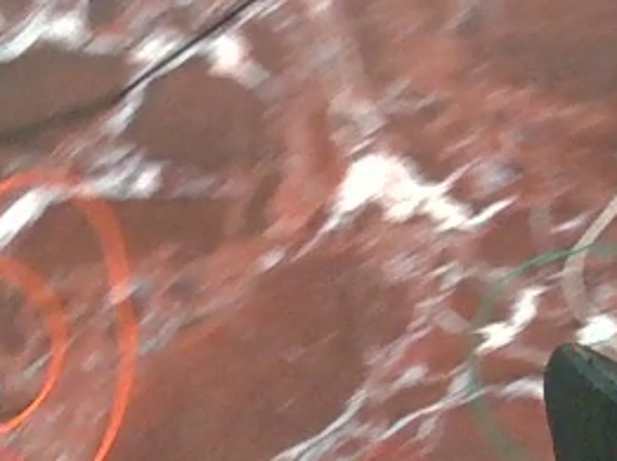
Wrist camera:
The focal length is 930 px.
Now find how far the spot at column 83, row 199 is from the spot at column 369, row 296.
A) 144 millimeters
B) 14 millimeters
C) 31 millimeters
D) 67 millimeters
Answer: A
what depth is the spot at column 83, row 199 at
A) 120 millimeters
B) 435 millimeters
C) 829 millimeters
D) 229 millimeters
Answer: B
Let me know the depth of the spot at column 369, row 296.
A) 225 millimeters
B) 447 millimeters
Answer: B
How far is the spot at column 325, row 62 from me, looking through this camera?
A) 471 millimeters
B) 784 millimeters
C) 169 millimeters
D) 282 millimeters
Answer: A
